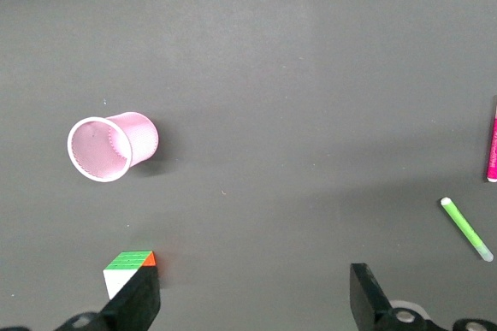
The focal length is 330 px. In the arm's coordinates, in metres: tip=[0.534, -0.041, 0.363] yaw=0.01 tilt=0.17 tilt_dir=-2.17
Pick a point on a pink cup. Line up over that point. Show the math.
Pink cup: at (105, 144)
Spot straight below the gripper: (292, 147)
Error right in the picture ~ -0.287 m
Error up in the picture ~ 0.013 m
Picture right, in the arm's axes = (cos(yaw), sin(yaw)) = (cos(0.01), sin(0.01)) = (1.000, 0.010)
Picture up, in the arm's axes = (-sin(yaw), cos(yaw)) = (-0.010, 1.000)
Move = error right * picture right + error up * picture up = -0.287 * (1.000, 0.010) + 0.013 * (-0.010, 1.000) = (-0.287, 0.010) m
Target = tip + move = (0.534, -0.041) + (-0.287, 0.010) = (0.247, -0.031) m
Length of the move = sqrt((-0.287)**2 + 0.010**2) = 0.287 m
Lined up before the move (within 0.02 m)? 0.287 >= 0.02, so no
